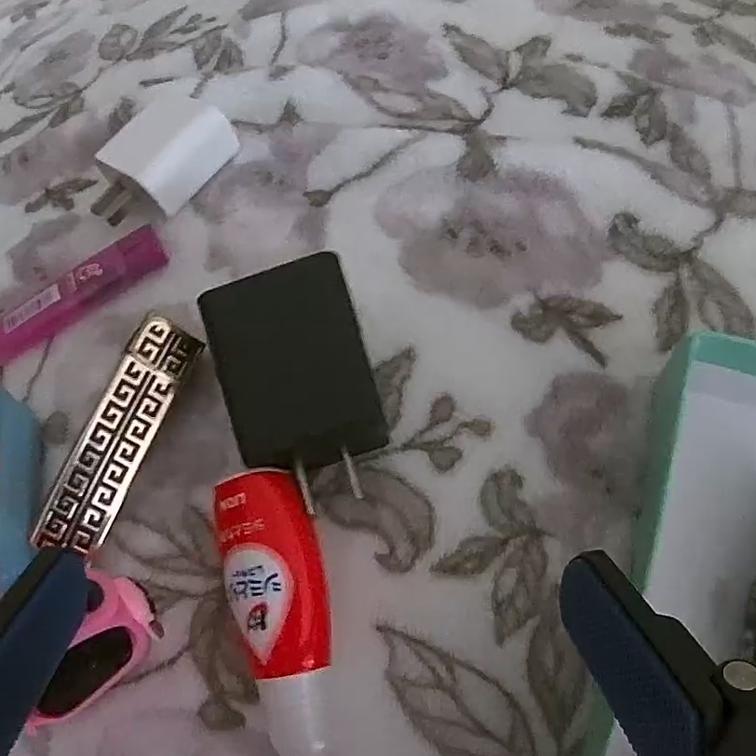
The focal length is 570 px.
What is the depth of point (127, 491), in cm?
17.1
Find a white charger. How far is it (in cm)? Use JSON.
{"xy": [176, 145], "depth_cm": 19.7}
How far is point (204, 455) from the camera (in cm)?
17.1
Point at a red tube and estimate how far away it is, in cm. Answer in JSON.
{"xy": [263, 527], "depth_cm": 13.9}
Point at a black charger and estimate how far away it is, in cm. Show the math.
Location: (295, 371)
Edge pixels: (264, 270), (322, 467)
Size in the image = √((322 - 264)² + (467 - 270)²) = 205 px
True size ≈ 5.6 cm
Distance from the camera = focal length × true size / size in the image = 570 × 5.6 / 205 = 15.6 cm
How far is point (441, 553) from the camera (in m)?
0.148
